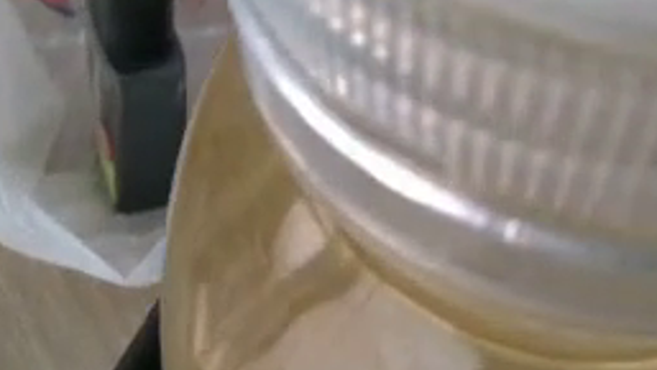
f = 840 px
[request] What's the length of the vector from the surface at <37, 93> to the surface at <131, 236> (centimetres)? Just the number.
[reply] 11.4
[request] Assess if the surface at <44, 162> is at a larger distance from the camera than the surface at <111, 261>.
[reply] Yes.
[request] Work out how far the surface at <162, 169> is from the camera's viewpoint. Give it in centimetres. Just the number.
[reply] 42.3
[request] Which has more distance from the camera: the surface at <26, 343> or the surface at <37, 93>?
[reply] surface at <37, 93>
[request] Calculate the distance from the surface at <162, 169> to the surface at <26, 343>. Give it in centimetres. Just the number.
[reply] 10.2
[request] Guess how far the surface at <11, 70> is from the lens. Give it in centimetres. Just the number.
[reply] 45.1
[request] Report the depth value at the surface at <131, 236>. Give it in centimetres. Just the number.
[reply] 40.2
